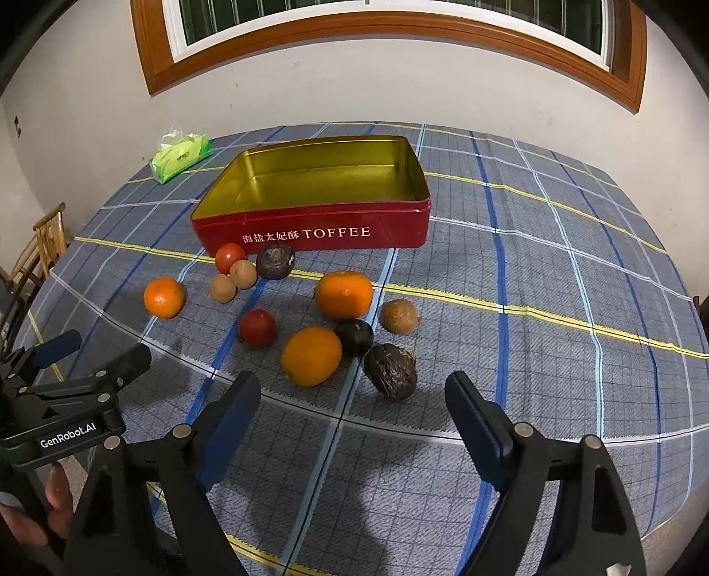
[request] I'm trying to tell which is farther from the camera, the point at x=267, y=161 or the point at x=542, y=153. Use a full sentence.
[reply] Comparing the point at x=542, y=153 and the point at x=267, y=161, the more distant object is the point at x=542, y=153.
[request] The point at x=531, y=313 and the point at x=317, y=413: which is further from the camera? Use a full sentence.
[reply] Between the point at x=531, y=313 and the point at x=317, y=413, the greater distance from the camera belongs to the point at x=531, y=313.
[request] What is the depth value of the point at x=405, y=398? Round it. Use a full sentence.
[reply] The range from the camera to the point at x=405, y=398 is 17 centimetres.
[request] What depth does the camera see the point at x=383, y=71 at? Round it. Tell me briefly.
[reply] The point at x=383, y=71 sits 49 centimetres from the camera.
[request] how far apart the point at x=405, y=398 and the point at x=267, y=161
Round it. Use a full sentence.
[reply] The Euclidean distance from the point at x=405, y=398 to the point at x=267, y=161 measures 36 centimetres.
